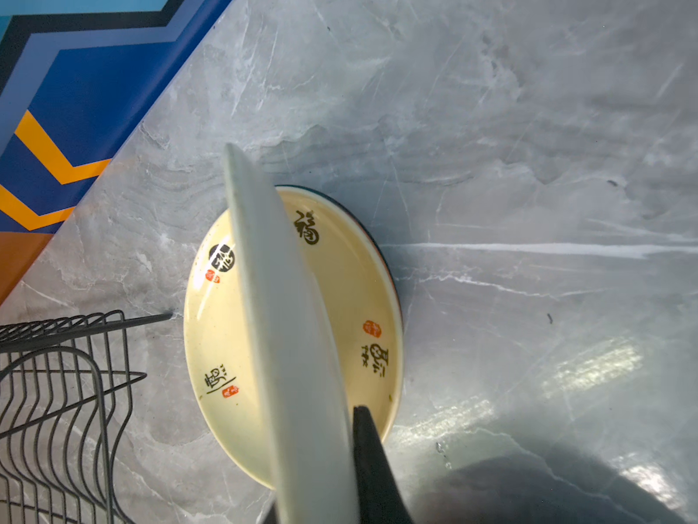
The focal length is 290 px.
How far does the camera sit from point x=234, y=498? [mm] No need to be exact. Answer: 225
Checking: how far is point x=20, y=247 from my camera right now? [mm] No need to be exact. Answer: 343
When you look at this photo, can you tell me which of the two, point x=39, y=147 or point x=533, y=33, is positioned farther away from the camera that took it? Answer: point x=39, y=147
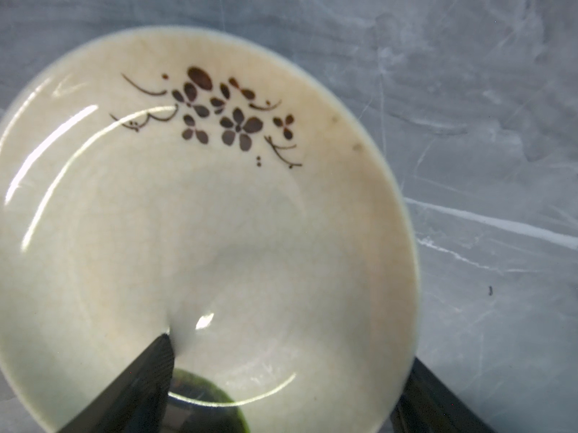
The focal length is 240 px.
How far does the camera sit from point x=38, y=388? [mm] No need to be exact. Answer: 92
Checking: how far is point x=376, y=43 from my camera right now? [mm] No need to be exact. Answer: 105
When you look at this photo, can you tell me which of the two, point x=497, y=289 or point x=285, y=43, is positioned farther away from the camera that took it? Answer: point x=497, y=289
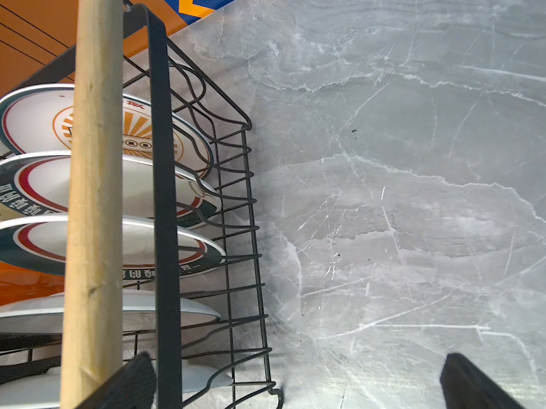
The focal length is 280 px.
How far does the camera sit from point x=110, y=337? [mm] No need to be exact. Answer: 109
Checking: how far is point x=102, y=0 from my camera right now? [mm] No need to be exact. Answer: 146
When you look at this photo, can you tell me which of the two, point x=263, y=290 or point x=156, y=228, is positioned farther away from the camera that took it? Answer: point x=263, y=290
